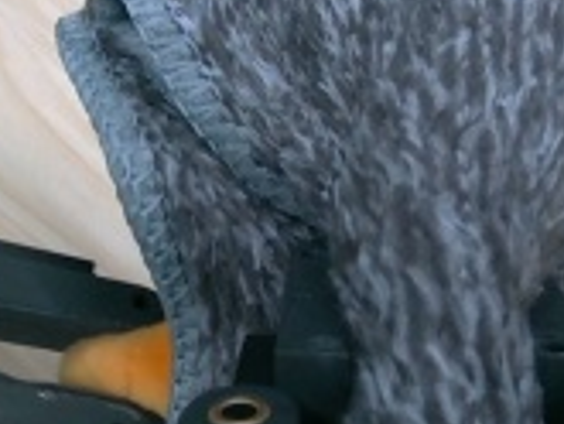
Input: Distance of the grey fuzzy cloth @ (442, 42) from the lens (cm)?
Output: 8.0 centimeters
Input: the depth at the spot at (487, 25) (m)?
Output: 0.080 meters
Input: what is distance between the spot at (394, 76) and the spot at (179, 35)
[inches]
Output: 1.1 inches
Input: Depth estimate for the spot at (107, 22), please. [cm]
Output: 10.1 centimeters
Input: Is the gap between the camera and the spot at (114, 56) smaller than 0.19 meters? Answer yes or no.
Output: yes
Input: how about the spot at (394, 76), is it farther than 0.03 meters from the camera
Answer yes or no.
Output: yes
